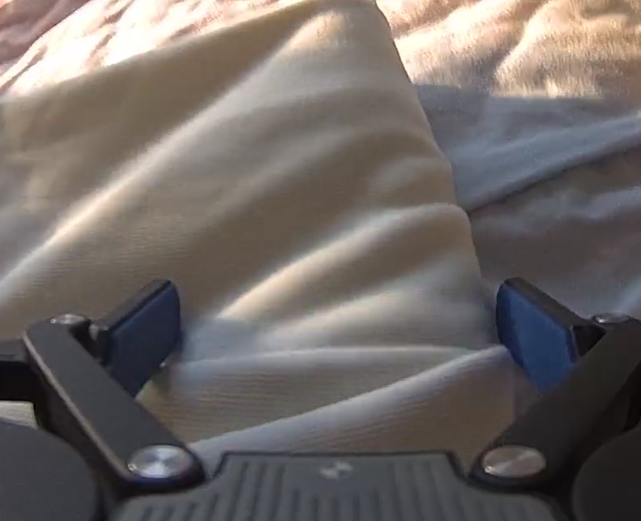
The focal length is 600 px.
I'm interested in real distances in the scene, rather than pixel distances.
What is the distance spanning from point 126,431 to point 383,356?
0.084 meters

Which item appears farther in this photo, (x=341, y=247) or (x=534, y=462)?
(x=341, y=247)

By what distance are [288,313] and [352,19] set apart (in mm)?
128

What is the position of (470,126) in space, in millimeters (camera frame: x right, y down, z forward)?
(62, -54, 238)

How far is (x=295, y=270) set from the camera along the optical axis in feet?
0.552

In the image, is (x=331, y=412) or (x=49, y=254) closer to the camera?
(x=331, y=412)

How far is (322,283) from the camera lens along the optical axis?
0.164m

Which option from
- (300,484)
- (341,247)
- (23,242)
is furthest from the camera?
(23,242)

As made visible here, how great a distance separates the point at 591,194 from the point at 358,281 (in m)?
0.097

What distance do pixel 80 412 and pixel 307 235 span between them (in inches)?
4.37

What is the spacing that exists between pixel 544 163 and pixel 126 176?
15.1 cm

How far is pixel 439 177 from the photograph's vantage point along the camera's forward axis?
7.31 inches

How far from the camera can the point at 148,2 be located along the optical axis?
0.408m

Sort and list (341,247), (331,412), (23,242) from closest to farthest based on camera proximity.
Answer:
1. (331,412)
2. (341,247)
3. (23,242)

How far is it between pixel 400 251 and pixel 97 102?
0.458 feet

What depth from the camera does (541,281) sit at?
18.5 cm

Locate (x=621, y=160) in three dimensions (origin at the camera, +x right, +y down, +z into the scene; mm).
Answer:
(115, -35, 207)

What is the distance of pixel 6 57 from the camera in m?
0.409

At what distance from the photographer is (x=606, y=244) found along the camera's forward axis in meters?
0.186

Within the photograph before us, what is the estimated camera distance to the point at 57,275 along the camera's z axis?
0.178 meters

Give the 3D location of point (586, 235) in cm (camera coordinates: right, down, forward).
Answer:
(8.9, -0.6, 19.0)

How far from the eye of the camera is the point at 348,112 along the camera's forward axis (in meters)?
0.194

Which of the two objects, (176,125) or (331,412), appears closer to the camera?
(331,412)
